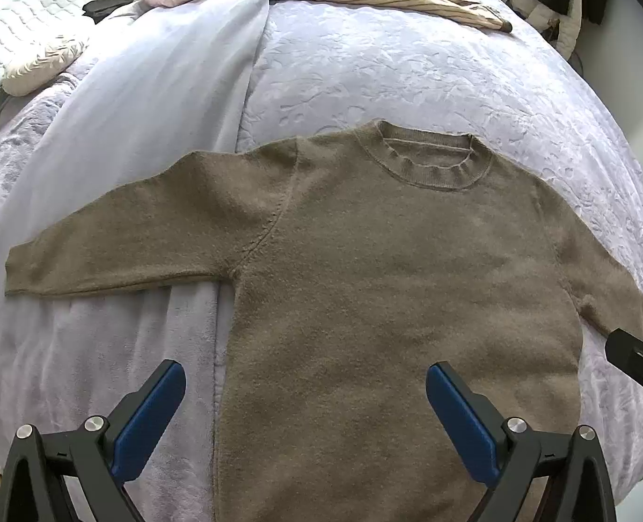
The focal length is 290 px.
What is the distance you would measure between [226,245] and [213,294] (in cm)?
4.9

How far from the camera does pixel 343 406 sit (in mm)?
221

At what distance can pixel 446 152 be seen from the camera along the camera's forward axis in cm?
32.1

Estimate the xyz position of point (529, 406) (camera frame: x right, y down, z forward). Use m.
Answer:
(0.218, 0.144, 0.210)

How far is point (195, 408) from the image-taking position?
219 millimetres

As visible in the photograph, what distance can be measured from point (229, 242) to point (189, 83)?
0.961 feet

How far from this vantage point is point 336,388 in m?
0.228

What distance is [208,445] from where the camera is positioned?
0.206 metres

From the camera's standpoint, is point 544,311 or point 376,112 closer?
point 544,311

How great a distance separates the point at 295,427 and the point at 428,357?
13.3 cm

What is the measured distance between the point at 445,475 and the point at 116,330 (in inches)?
13.79

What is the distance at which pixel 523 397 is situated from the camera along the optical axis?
0.214 m

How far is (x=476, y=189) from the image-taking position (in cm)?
30.4

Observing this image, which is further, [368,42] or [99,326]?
[368,42]

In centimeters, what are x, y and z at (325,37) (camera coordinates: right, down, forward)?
(1.5, -42.8, 42.8)

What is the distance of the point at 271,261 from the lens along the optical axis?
0.269 m

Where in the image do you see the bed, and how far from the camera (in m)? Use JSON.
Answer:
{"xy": [395, 67], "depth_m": 0.386}

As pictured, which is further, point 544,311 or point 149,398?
point 544,311
